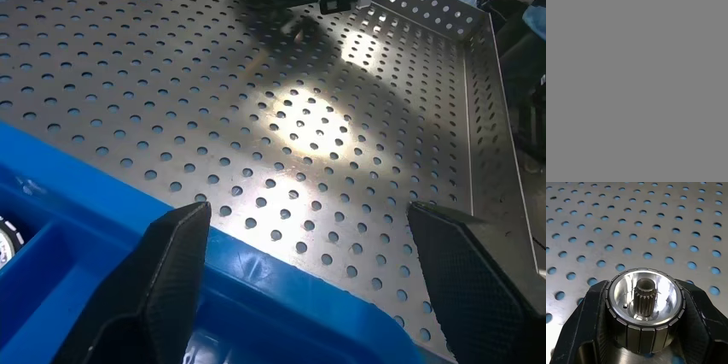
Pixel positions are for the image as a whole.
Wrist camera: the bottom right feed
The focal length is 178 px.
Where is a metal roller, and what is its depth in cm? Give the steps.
Position in the image: (644, 309)
Opposite edges: (645, 268), (645, 353)
Span in the image = 353 - 268 = 85 px
Actual span ≈ 4.1 cm
Depth = focal length × actual span / span in the image = 178 × 4.1 / 85 = 8.6 cm
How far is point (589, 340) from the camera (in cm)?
5.8
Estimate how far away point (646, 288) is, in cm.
8.1
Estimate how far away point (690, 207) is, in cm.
16.6
